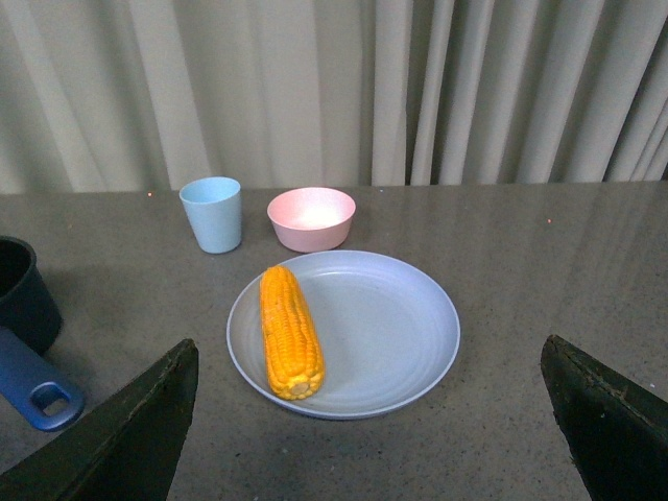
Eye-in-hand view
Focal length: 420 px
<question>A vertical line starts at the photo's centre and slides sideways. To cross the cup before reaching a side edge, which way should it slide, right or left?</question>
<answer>left</answer>
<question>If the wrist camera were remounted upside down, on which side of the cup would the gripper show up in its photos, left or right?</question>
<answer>left</answer>
